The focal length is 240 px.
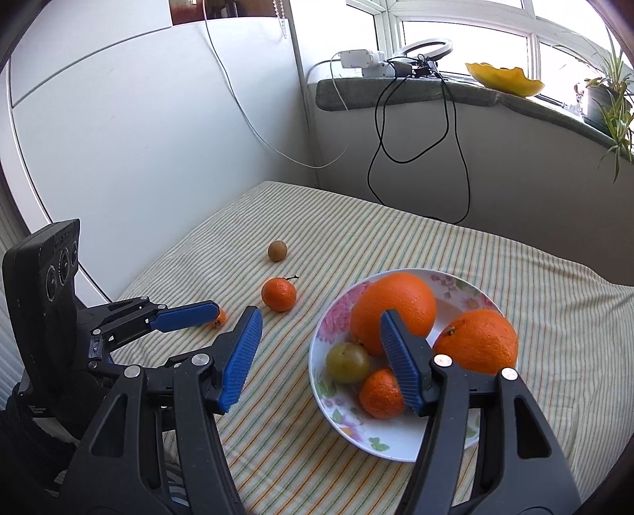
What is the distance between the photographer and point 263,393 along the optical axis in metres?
0.187

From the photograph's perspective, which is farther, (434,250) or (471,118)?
(471,118)

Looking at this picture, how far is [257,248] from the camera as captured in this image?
1.125ft

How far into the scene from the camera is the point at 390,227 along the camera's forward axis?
0.330 meters

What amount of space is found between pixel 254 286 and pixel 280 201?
0.194 meters

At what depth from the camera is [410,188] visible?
1.707 feet

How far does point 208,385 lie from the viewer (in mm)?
63

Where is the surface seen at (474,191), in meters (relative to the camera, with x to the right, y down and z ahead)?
(0.334, -0.128, 0.431)

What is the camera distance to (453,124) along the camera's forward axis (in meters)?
0.373

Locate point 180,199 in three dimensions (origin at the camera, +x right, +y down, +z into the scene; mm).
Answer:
(-249, -94, 382)

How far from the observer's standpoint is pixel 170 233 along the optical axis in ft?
1.258

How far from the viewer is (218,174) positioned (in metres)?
0.434

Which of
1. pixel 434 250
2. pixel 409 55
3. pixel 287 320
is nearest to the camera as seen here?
pixel 287 320

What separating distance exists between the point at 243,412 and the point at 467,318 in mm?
199

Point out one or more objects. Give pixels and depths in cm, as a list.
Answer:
- flowered white bowl [396,440]: 12.3 cm
- green plum [348,363]: 15.8 cm
- small mandarin [380,394]: 14.0 cm

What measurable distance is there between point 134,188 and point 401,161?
20.76 inches

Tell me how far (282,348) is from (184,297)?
16.4cm

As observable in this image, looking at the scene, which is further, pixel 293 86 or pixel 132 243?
pixel 293 86
